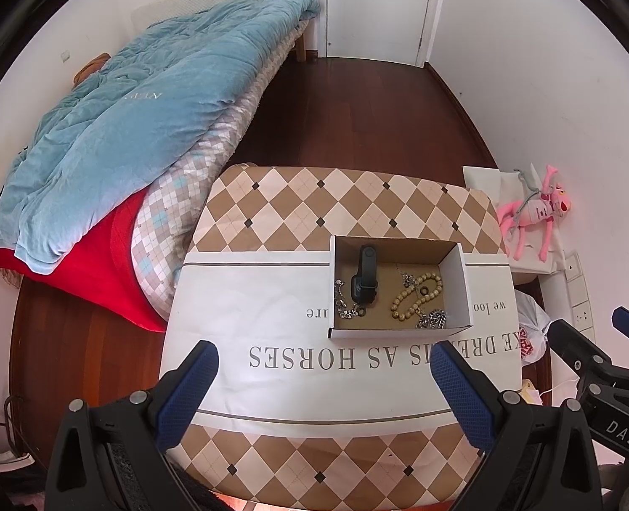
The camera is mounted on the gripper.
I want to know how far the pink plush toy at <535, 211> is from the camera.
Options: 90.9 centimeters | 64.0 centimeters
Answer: 64.0 centimeters
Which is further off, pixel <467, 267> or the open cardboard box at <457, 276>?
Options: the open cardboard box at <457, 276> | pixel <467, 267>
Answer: pixel <467, 267>
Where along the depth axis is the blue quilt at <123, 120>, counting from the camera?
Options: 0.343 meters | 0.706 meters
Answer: 0.343 meters
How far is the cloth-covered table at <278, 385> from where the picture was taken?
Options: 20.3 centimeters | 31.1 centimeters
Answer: 31.1 centimeters
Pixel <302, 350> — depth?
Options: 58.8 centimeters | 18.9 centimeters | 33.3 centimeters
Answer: 33.3 centimeters
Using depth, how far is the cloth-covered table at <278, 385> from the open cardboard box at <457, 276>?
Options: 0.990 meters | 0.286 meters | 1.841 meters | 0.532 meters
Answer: 0.286 meters
